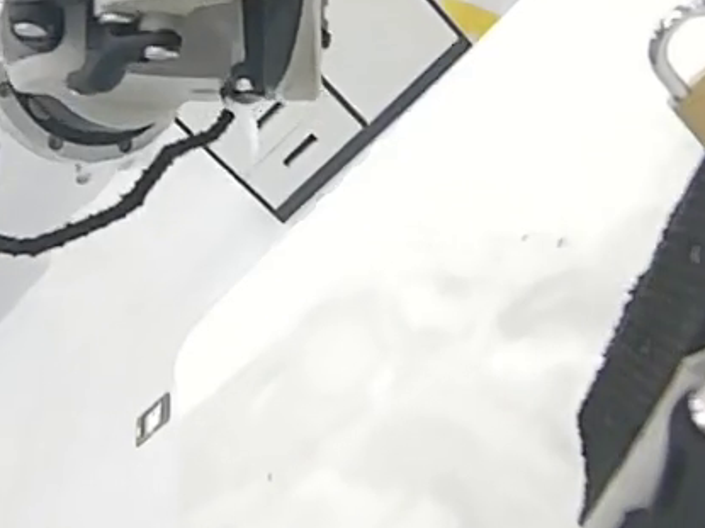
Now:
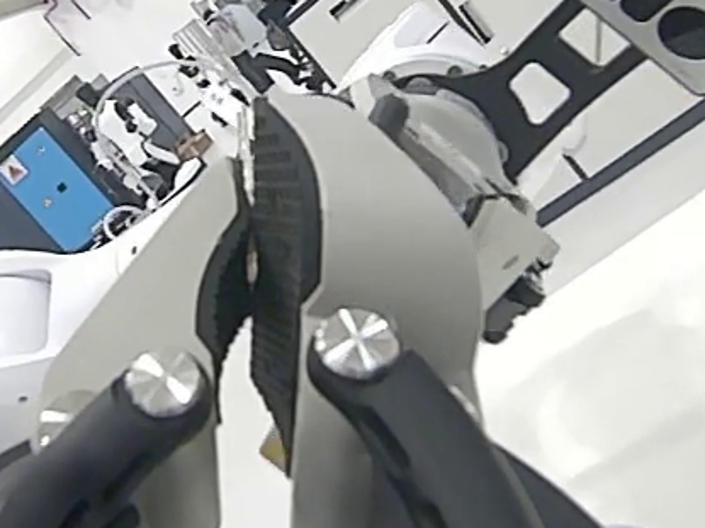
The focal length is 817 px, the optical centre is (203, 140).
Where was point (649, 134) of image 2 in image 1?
[412, 79]
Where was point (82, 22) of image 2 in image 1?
out of view
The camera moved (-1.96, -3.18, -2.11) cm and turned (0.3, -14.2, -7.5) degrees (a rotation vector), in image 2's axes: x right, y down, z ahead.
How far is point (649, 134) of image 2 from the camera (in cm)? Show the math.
Match in image 1: (412, 79)
Lens distortion: too large to triangulate
Depth: about 198.1 cm
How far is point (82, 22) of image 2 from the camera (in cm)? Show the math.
Match in image 1: out of view, so can't triangulate
Depth: about 594.6 cm
